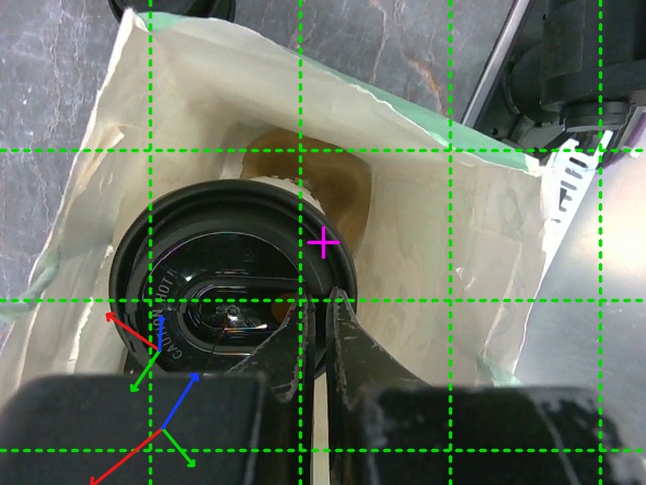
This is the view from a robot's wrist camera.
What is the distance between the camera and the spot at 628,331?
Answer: ~399 mm.
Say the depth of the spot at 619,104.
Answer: ~243 mm.
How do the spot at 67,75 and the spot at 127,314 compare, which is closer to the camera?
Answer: The spot at 127,314.
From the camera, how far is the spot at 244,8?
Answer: ~346 mm.
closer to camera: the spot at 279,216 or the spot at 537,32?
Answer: The spot at 279,216.
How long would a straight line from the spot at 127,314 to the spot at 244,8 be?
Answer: ~300 mm.
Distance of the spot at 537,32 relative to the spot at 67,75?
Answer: ~391 mm.
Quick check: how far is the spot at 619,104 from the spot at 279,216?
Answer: ~223 mm.
